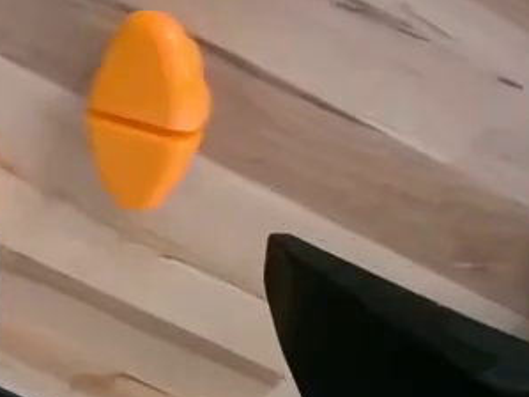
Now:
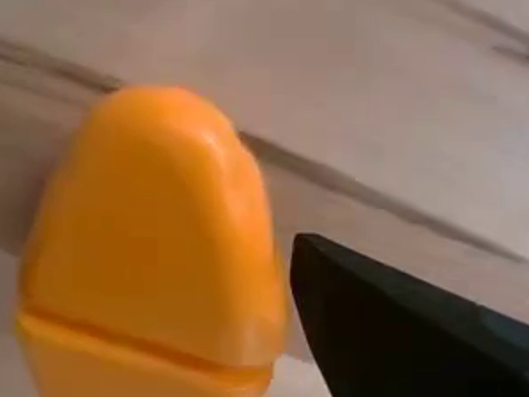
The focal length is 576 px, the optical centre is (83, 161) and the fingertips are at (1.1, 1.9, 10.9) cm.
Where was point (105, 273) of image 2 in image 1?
[125, 91]
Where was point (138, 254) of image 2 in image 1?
[139, 82]
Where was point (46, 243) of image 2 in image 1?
[101, 77]
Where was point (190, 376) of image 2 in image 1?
[155, 137]
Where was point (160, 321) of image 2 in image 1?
[148, 115]
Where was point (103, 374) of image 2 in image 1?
[121, 144]
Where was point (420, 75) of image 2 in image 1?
[295, 15]
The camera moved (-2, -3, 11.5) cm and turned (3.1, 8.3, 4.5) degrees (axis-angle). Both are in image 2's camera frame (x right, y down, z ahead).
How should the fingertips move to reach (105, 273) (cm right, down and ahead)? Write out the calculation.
Same point in image 1: (125, 91)
Lens distortion: small
With the camera's turn undone = (125, 91) rotated by (-3.1, -8.3, -4.5) degrees = (37, 123)
Shift in y = 123 - 273 = -150 px
Pixels from centre = 123 - 161 = -38 px
Depth = (focal length * move down - pixels from centre * move ahead) / shift = (576 * (-3) - (-38) * 11.5) / (-150) = (-1728 - (-437)) / (-150) = -1291 / (-150) = 8.6 cm
Right of the camera = (x - centre x) * depth / focal length = (105 - 83) * 8.6 / 576 = 0.3 cm
Down from the camera = (y - centre y) * depth / focal length = (273 - 161) * 8.6 / 576 = 1.7 cm
From the fingertips = (right, down, depth) - fingertips = (0.3, 1.7, 8.6) - (1.1, 1.9, 10.9) = (-0.8, -0.2, -2.3) cm
Between the fingers? yes
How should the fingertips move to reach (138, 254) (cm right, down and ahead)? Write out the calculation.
Same point in image 1: (139, 82)
Lens distortion: small
With the camera's turn undone = (139, 82) rotated by (-3.1, -8.3, -4.5) degrees = (50, 113)
Shift in y = 113 - 254 = -141 px
Pixels from centre = 113 - 161 = -48 px
Depth = (focal length * move down - pixels from centre * move ahead) / shift = (576 * (-3) - (-48) * 11.5) / (-141) = (-1728 - (-552)) / (-141) = -1176 / (-141) = 8.3 cm
Right of the camera = (x - centre x) * depth / focal length = (138 - 83) * 8.3 / 576 = 0.8 cm
Down from the camera = (y - centre y) * depth / focal length = (254 - 161) * 8.3 / 576 = 1.3 cm
From the fingertips = (right, down, depth) - fingertips = (0.8, 1.3, 8.3) - (1.1, 1.9, 10.9) = (-0.3, -0.6, -2.6) cm
Between the fingers? maybe
